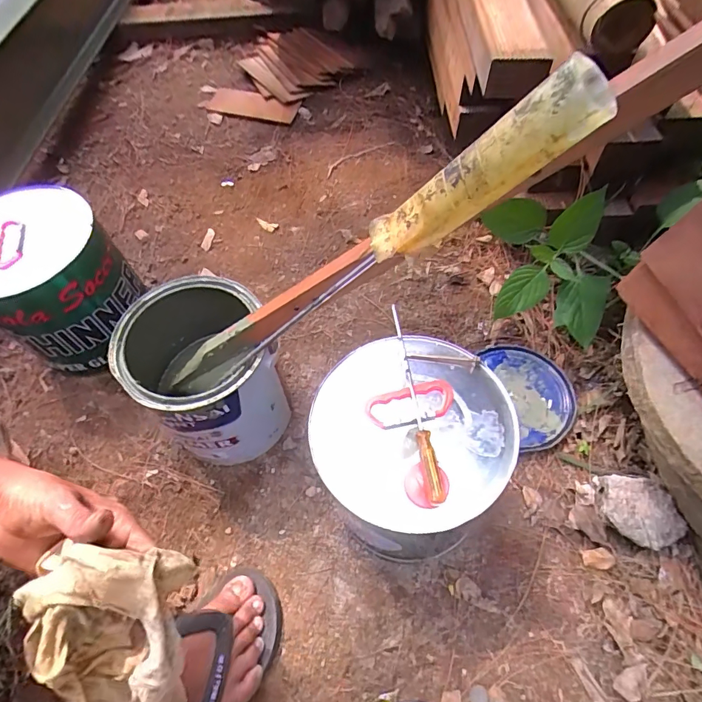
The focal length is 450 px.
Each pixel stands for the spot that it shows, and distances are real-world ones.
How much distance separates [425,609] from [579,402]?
1.118 ft

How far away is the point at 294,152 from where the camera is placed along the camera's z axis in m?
0.91

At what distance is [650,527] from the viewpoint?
49.8 centimetres

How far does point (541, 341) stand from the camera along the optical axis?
0.68 m

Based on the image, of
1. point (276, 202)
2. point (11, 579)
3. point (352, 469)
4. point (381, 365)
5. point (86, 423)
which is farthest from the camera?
point (276, 202)

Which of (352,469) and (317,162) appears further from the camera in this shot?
(317,162)

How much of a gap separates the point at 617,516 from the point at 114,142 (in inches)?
45.14

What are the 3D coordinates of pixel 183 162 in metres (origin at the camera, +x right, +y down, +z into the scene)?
(-0.352, -0.395, 0.942)

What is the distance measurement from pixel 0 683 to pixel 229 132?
98.7 centimetres

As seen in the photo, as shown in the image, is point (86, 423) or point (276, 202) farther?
point (276, 202)

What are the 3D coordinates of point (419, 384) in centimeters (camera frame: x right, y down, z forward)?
(6.7, 3.3, 43.6)

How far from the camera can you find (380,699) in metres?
0.47

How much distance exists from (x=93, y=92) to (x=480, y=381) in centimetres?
114.2

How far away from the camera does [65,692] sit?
0.30 metres

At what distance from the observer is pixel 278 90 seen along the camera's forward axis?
3.375 ft

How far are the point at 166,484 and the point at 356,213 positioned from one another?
55.0 cm

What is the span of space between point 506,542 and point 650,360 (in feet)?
0.86

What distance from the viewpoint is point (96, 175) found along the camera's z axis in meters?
0.93

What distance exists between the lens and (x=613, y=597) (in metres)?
0.50

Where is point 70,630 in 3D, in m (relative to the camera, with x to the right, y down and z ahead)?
(-0.195, 0.195, 0.314)

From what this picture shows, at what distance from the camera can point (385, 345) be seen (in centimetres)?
46.3

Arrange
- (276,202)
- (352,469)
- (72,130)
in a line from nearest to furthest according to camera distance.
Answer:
(352,469), (276,202), (72,130)

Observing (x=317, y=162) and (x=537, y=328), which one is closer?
(x=537, y=328)
